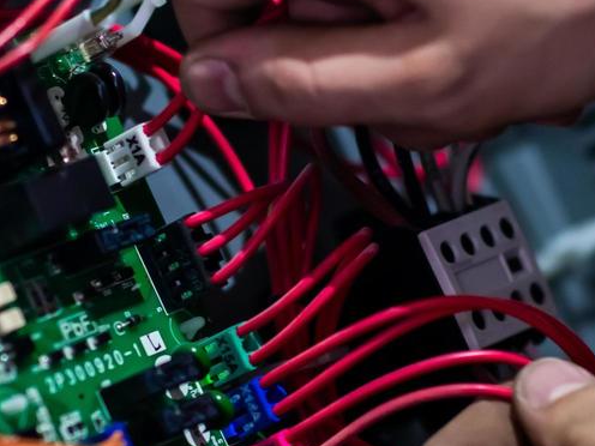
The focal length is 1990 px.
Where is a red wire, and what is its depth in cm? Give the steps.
Pixel: (424, 318)
Edges: (262, 378), (565, 325)
Apparent size = √((565 - 262)² + (378 - 325)²) = 308 px
Real size ≈ 7.2 cm
Distance from the camera = focal length × real size / apparent size = 1990 × 7.2 / 308 = 46.5 cm
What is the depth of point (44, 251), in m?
0.44
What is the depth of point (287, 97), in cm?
43.5
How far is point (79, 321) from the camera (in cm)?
43.8
